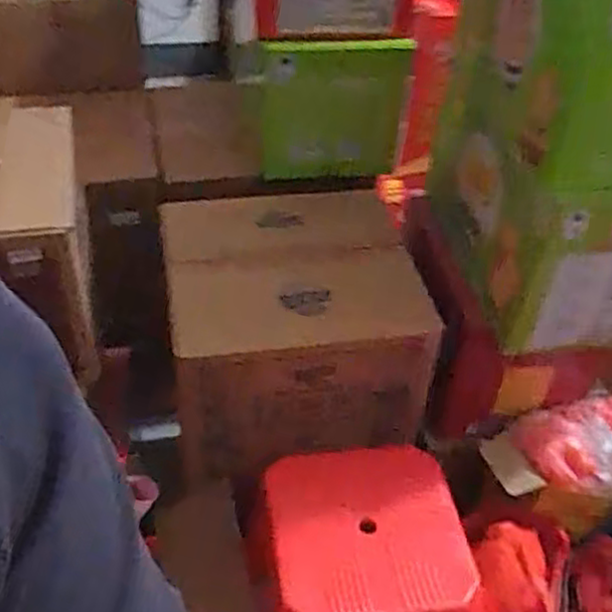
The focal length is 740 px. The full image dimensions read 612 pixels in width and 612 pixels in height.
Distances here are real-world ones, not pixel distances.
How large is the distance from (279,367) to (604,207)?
47.5 centimetres

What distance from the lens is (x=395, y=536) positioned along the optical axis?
1.011 m

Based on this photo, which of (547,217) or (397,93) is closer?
(547,217)

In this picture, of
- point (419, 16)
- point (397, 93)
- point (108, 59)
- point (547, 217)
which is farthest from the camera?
point (419, 16)

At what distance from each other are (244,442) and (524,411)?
48.9cm

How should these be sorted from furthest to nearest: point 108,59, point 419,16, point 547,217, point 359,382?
1. point 419,16
2. point 108,59
3. point 359,382
4. point 547,217

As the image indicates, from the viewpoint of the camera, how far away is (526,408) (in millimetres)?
1267

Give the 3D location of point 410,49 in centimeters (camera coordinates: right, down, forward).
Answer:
(16.3, -40.1, 117.2)

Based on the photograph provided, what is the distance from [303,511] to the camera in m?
1.038

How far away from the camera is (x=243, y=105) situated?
136.8 centimetres

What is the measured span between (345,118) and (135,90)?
0.425m

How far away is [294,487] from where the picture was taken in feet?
3.496

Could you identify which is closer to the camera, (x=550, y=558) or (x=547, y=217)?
(x=547, y=217)

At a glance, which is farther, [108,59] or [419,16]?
[419,16]

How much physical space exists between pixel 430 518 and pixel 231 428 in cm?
32.2

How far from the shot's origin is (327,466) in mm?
1087

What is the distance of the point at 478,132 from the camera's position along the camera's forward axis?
1.113m

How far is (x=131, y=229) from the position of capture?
50.76 inches

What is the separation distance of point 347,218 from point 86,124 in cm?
63.0

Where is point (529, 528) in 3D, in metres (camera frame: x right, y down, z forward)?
(0.356, 0.355, 1.173)

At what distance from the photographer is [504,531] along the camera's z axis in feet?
3.828

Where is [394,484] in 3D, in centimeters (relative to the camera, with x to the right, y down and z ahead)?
(12.8, 25.7, 105.6)

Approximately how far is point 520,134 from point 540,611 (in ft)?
2.299
